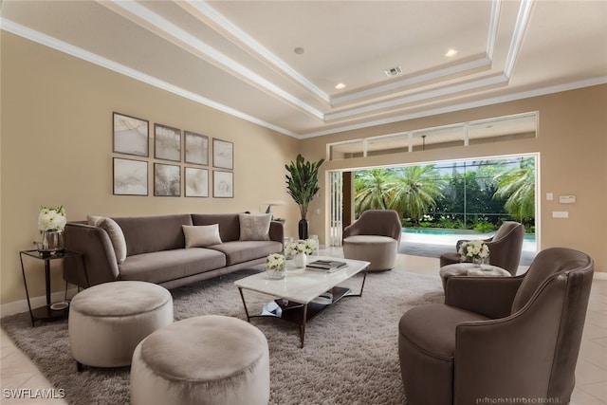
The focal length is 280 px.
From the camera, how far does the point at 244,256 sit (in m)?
3.84

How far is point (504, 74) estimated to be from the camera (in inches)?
165

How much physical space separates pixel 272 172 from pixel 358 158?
1959 mm

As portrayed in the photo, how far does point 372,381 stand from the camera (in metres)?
1.66

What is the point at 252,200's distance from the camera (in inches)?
227

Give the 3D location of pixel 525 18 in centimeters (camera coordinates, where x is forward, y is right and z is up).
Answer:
(276, 223, 184)

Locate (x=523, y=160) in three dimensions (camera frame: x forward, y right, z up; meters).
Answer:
(8.44, 6.72, 1.28)

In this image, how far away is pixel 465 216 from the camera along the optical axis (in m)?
9.90

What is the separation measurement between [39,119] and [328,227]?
17.9 feet

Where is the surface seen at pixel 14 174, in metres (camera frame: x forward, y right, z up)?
(2.82, -2.96, 0.29)

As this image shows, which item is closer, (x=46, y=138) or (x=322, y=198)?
(x=46, y=138)

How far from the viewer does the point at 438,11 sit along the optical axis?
117 inches

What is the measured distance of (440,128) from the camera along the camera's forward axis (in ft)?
17.6

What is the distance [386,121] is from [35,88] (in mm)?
5487

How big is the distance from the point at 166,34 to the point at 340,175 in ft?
15.8

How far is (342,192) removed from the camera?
7.70 meters

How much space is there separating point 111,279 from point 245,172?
3.35m

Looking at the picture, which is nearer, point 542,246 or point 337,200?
point 542,246

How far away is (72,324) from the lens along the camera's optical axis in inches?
70.9

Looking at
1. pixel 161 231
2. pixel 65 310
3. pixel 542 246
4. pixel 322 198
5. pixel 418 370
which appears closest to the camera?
pixel 418 370

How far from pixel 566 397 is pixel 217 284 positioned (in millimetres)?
3341

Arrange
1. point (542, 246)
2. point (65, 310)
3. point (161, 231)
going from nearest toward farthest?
point (65, 310) < point (161, 231) < point (542, 246)

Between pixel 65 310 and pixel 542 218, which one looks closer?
pixel 65 310
